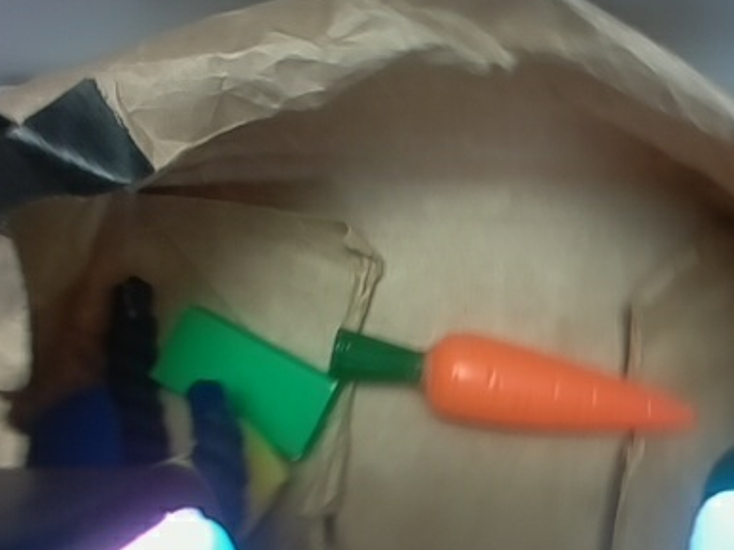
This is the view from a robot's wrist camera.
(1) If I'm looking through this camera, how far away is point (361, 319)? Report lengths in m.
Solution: approximately 0.224 meters
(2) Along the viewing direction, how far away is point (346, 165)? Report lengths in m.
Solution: approximately 0.227 meters
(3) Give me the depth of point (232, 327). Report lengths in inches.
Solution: approximately 8.6 inches
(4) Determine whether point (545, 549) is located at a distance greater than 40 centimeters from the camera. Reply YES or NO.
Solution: NO
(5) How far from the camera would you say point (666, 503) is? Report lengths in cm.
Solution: approximately 20.8 centimeters
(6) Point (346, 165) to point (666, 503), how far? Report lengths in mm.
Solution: approximately 166 millimeters
